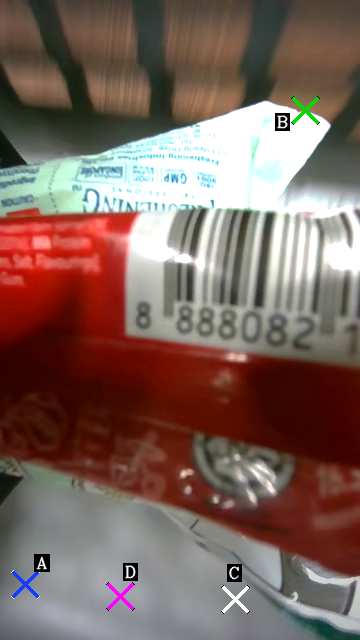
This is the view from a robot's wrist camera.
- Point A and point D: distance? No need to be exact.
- 4 cm
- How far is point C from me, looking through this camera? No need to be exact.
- 13 cm
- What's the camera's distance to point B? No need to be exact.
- 12 cm
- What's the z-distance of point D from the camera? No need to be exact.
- 14 cm
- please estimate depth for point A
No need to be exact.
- 14 cm
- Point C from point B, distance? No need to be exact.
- 20 cm
